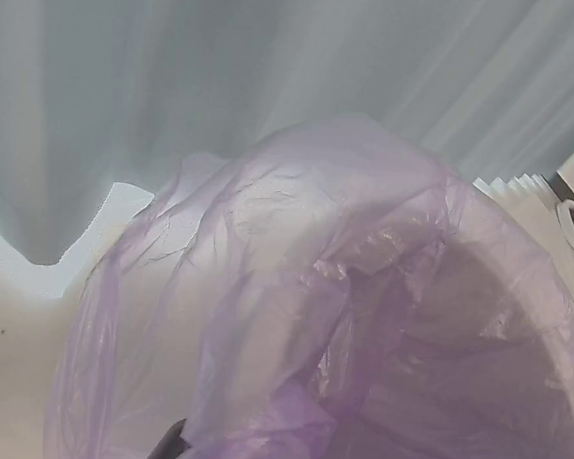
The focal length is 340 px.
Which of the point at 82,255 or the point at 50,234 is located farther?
the point at 82,255

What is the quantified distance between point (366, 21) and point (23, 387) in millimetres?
588

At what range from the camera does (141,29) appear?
0.910 ft

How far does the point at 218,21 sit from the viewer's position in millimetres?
297

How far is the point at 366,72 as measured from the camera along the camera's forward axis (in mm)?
445

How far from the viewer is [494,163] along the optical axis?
2.968 feet

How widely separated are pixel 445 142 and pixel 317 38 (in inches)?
18.61

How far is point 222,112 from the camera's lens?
36.5 cm

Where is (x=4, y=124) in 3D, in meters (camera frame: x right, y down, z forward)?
(-0.233, -0.094, 0.217)

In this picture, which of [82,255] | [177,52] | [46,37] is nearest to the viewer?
[46,37]

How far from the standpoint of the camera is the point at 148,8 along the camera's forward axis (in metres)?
0.266

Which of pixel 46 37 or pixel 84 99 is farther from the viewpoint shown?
pixel 84 99

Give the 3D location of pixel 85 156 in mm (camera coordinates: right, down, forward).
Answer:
(-205, -79, 307)

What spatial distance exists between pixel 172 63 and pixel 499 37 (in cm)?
52.8

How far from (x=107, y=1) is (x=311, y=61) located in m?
0.214

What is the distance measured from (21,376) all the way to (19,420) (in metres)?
0.049

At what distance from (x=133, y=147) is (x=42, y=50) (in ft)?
0.703

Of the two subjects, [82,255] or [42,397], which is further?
[82,255]

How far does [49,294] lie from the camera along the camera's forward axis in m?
0.344

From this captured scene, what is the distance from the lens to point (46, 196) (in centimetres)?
27.7

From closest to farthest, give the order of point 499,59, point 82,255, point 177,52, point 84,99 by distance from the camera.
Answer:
point 84,99 → point 177,52 → point 82,255 → point 499,59

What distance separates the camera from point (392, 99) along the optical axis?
1.572 feet

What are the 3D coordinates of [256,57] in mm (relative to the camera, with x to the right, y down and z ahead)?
(-25, -170, 316)
